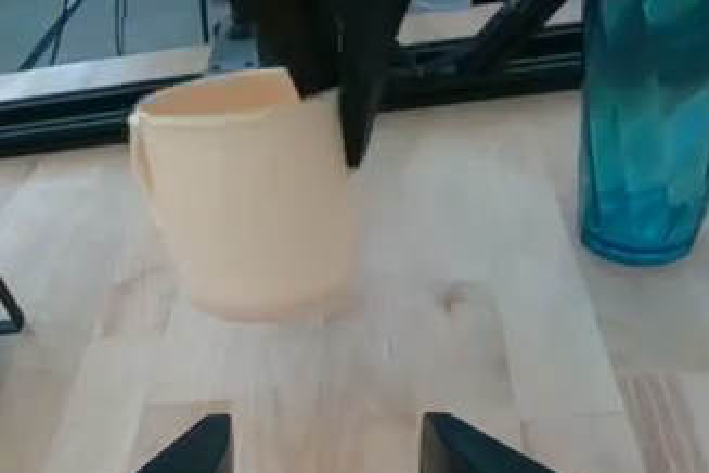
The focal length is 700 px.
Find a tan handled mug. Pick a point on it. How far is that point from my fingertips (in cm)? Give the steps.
Where the fingertips would meet: pixel (330, 451), depth: about 11.0 cm
Tan handled mug: pixel (243, 176), depth: about 25.6 cm
Forward = object depth - fingertip depth = 25.6 - 11.0 = 14.6 cm
Right of the fingertips: about -1.8 cm
Down from the fingertips: about -7.4 cm
Straight-line distance = sqrt(forward^2 + right^2 + down^2) = sqrt(14.6^2 + (-1.8)^2 + (-7.4)^2) = 16.5 cm
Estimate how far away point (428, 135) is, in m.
0.509
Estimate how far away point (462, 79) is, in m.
0.524
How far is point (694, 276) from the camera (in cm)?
36.4
